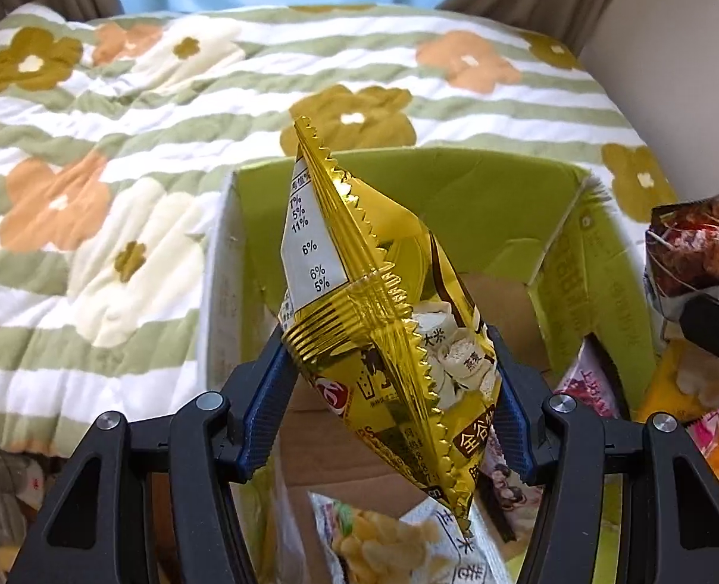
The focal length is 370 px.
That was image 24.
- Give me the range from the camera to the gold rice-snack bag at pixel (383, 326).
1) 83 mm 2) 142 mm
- 1)
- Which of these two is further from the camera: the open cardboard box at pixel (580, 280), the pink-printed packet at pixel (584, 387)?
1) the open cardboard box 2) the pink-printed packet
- 1)
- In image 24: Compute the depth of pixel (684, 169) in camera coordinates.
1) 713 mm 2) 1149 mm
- 1)
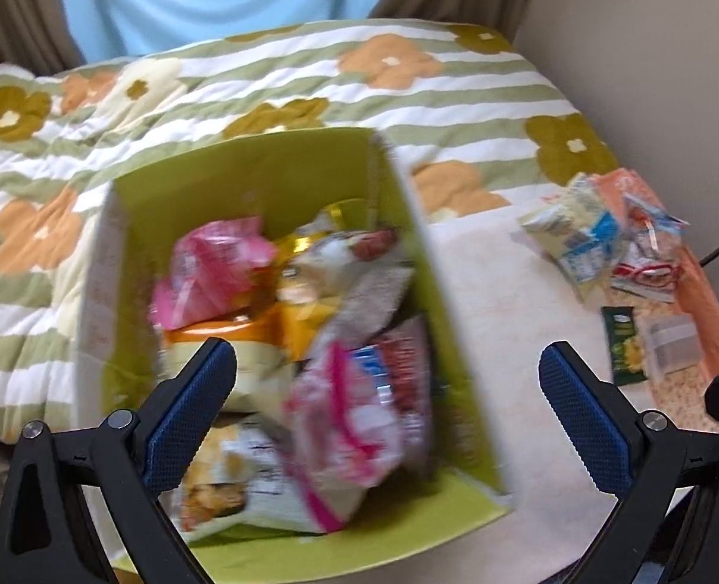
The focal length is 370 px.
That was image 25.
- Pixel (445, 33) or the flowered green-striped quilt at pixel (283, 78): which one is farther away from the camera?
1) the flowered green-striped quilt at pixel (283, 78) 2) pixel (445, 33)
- 2)
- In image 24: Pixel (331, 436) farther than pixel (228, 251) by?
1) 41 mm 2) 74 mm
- 2)
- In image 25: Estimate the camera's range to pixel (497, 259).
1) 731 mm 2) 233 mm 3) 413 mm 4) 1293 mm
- 3)
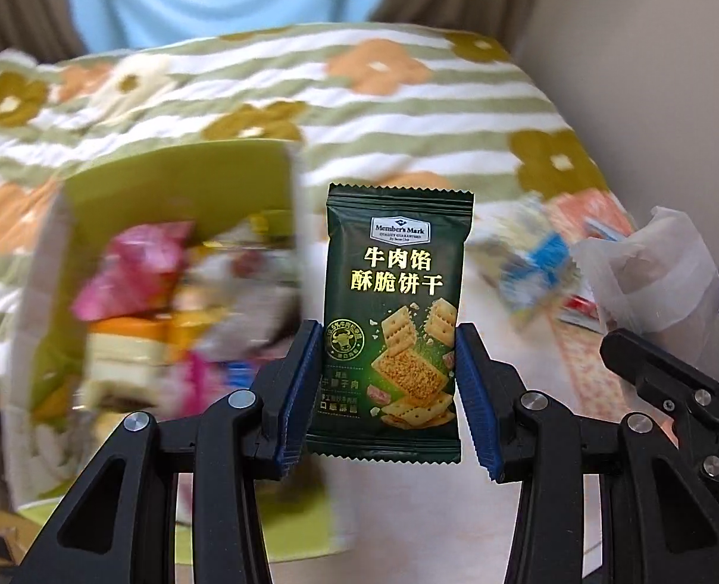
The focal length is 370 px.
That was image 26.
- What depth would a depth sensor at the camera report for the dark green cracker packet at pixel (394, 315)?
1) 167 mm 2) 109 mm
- 2)
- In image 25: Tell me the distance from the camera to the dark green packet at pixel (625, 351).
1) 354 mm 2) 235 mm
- 1)
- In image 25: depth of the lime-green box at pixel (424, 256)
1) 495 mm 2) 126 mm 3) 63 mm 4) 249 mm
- 4)
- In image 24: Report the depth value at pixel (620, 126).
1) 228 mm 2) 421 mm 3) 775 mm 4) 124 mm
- 3)
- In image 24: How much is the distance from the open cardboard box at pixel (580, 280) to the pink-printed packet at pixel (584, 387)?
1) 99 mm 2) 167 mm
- 1)
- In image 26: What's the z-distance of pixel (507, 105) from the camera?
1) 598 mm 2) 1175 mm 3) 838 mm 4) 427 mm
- 3)
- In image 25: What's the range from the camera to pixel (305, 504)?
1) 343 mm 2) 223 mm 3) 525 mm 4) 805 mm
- 2)
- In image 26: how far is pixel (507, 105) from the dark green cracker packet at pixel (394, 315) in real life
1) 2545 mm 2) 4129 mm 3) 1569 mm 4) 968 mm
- 4)
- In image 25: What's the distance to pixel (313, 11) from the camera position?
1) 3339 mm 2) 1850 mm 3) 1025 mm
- 3)
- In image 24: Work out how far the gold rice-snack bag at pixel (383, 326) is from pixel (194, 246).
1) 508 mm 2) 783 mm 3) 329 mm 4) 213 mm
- 1)
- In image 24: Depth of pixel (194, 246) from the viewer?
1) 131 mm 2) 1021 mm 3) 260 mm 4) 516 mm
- 4)
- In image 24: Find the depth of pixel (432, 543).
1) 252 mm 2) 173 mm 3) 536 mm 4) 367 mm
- 2)
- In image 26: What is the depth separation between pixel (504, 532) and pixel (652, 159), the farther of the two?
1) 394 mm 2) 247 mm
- 1)
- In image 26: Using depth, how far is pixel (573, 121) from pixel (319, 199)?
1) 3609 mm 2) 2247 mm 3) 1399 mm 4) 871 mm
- 4)
